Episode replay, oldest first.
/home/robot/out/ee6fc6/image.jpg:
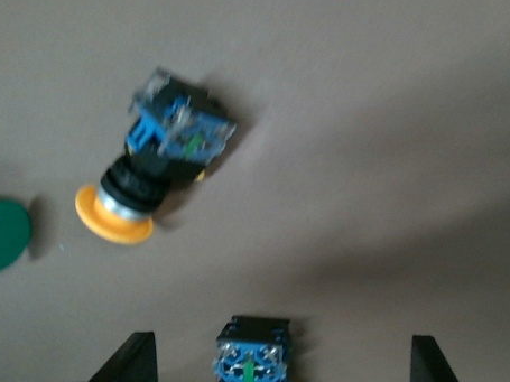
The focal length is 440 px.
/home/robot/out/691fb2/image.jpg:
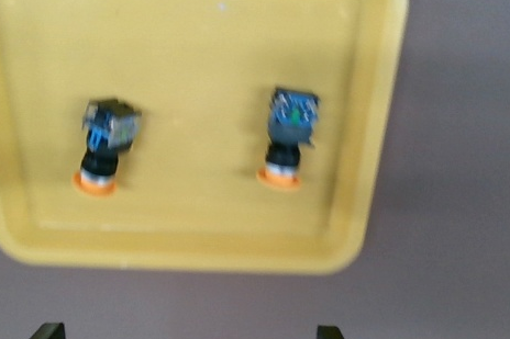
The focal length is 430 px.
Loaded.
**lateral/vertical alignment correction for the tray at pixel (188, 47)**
left: 0.6 inches, up: 5.7 inches

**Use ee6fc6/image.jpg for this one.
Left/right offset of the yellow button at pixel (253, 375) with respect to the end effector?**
left: 0.8 inches

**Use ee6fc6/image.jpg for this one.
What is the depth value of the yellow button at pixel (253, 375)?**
approximately 8.2 inches

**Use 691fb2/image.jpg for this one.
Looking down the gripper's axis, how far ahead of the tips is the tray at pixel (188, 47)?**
approximately 7.6 inches

